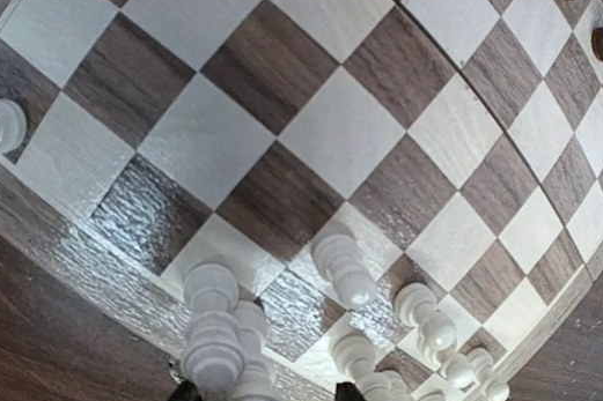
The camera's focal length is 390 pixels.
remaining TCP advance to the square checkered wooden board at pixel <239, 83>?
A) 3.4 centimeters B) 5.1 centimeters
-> B
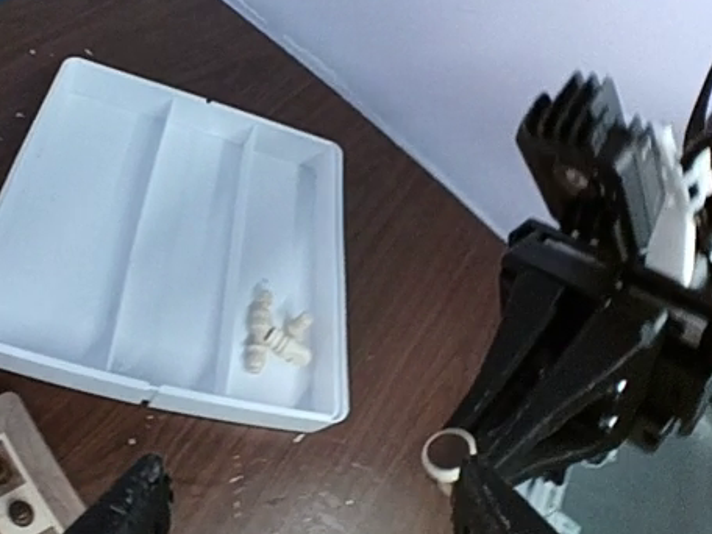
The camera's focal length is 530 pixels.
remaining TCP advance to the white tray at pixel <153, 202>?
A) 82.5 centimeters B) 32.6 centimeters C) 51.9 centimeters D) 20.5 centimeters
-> B
